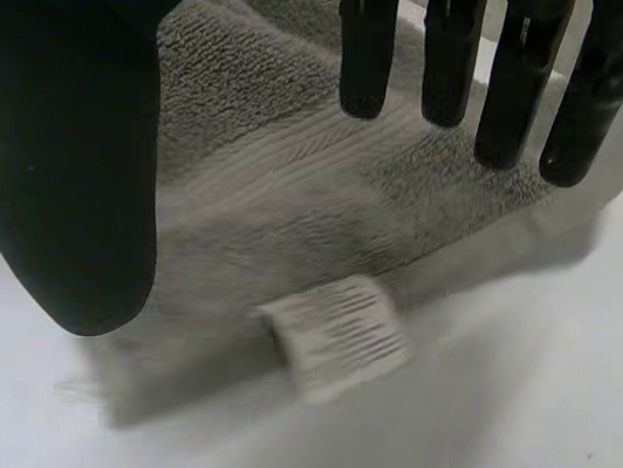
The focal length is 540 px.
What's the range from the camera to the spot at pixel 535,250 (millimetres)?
260 millimetres
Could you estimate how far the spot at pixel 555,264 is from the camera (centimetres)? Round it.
25 centimetres
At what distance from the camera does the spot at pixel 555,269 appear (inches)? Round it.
10 inches
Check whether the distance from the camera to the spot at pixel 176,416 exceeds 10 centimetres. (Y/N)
Y
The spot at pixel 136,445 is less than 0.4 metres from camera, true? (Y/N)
Y
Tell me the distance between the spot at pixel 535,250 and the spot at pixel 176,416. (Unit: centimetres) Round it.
19 centimetres
